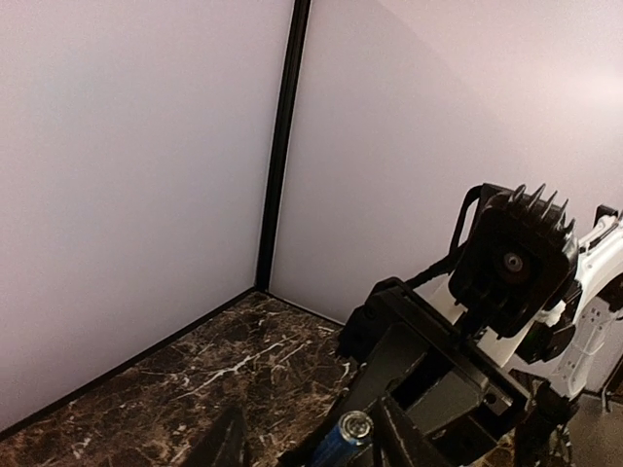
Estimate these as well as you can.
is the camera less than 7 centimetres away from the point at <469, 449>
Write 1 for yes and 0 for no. 0
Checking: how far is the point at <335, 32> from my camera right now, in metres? about 0.705 metres
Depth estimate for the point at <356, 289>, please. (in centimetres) about 84.9 centimetres
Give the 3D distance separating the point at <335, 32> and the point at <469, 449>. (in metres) about 0.829 metres
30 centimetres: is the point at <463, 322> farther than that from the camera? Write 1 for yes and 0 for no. 0
